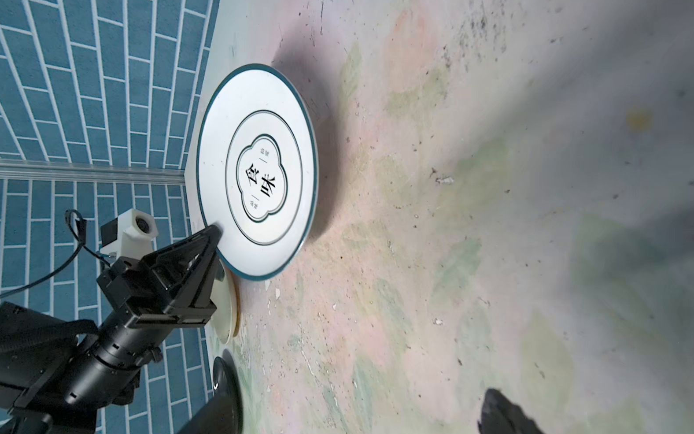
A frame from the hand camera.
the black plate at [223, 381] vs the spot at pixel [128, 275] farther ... the black plate at [223, 381]
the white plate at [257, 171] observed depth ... 0.282 m
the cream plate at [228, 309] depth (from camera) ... 0.534 m
